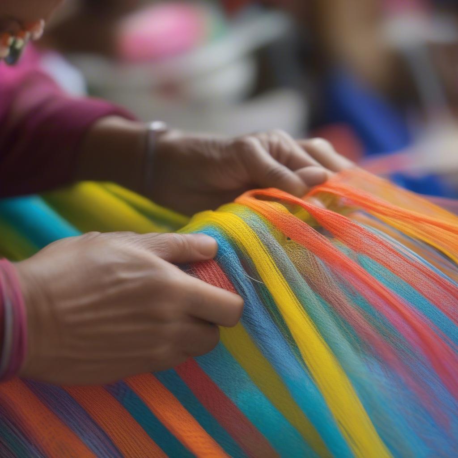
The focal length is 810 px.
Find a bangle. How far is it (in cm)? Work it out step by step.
Position in the image: (150, 152)
Opposite edges: (144, 194), (156, 120)
Size in the image = sqrt((156 - 144)**2 + (194 - 120)**2) = 75 px
Real size ~ 5.5 cm
Depth = focal length * real size / size in the image = 810 * 5.5 / 75 = 59.4 cm
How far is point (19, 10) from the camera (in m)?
0.509
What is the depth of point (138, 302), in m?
0.441
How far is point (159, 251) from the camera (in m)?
0.456
